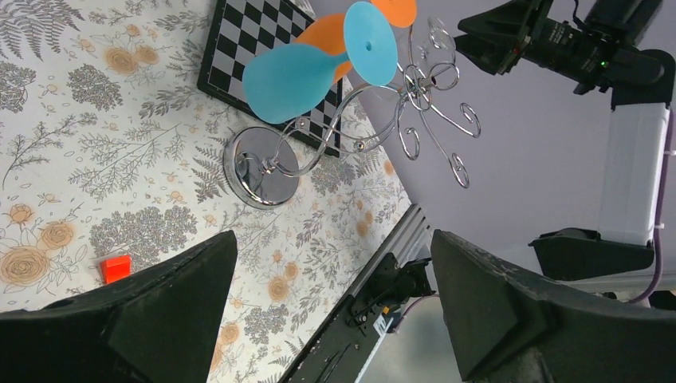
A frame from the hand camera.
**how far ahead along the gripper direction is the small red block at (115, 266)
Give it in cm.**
10.7 cm

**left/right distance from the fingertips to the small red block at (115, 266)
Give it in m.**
left by 0.257 m

